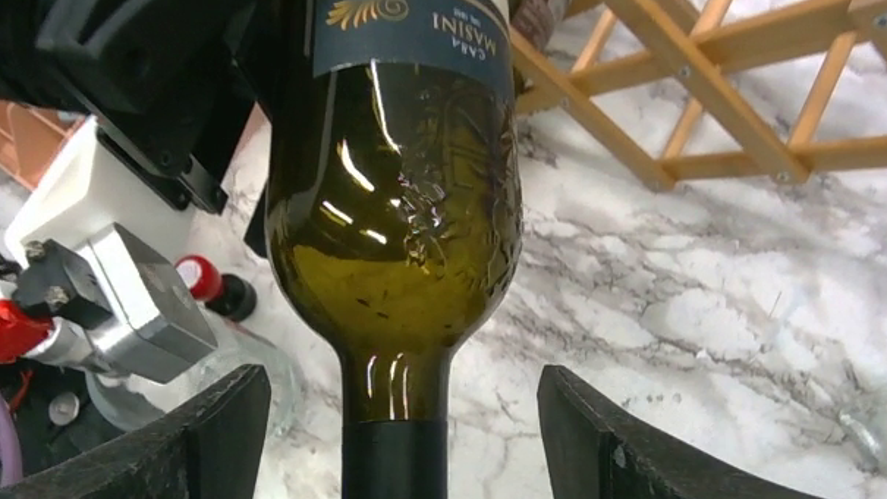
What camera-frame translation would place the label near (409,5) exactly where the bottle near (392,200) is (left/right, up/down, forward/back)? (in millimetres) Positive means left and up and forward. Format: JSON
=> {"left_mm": 4, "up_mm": -53, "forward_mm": -11}
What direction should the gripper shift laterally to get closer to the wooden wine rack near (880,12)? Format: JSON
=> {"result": "right"}
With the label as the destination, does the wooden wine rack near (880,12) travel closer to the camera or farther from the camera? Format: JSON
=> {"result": "closer"}
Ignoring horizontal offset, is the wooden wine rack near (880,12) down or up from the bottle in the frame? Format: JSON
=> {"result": "up"}
